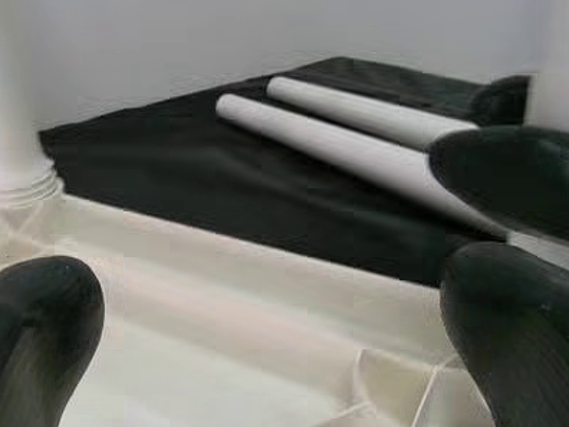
the point at (9, 63) depth from viewpoint: 321 millimeters
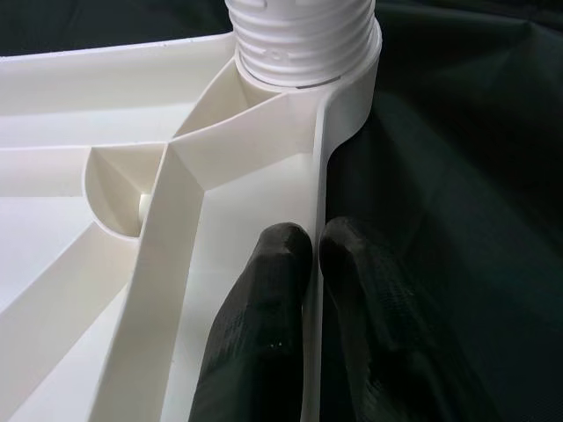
the point at (296, 174) depth from viewpoint: 156 millimeters
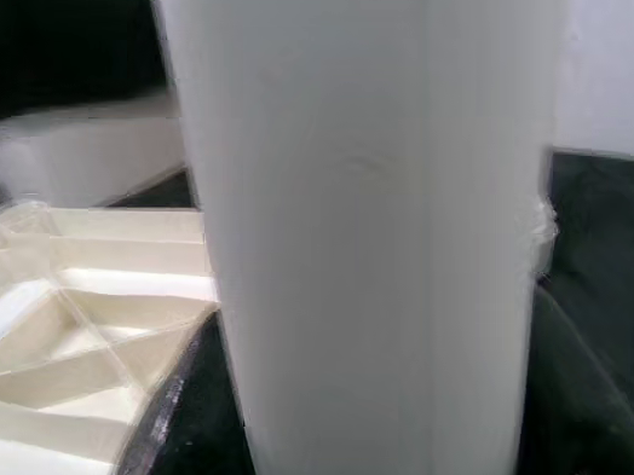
the point at (468, 167) depth from viewpoint: 58 millimeters
